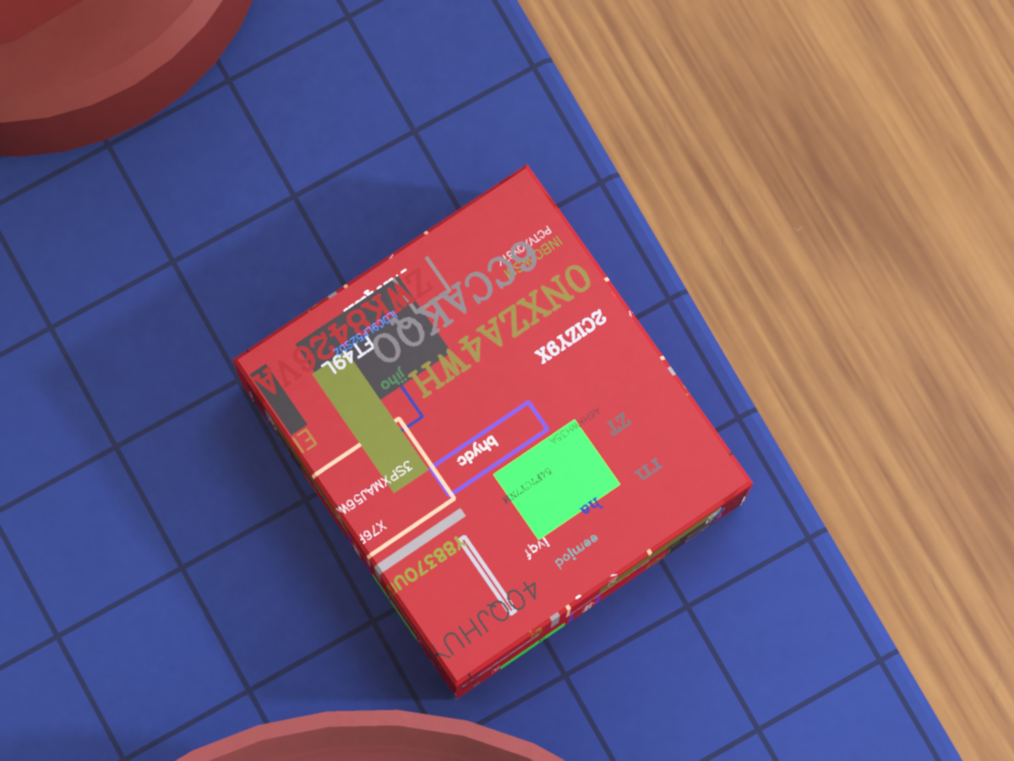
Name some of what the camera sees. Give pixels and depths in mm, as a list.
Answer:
- box (493, 429): 653 mm

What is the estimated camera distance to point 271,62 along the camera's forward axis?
697 millimetres

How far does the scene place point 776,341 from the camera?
137.8 cm

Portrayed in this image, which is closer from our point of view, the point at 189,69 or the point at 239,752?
the point at 239,752

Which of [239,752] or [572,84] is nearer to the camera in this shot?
[239,752]

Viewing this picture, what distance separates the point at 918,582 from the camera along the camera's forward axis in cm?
135.9

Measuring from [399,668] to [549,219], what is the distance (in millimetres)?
99

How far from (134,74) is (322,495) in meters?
0.095

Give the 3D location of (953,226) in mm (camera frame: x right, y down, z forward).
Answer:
(193, -67, 1389)

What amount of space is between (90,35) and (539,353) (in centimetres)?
11.3

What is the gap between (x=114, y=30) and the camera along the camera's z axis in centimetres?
66.1

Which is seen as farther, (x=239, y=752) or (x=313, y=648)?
(x=313, y=648)

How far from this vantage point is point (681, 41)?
1.403 m

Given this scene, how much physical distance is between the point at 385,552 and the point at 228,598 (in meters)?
0.044

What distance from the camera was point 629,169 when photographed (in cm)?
139.2

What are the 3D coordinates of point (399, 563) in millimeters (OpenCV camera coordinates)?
(-22, 37, 647)

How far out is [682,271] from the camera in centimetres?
138.4

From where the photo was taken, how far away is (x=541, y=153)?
27.29 inches
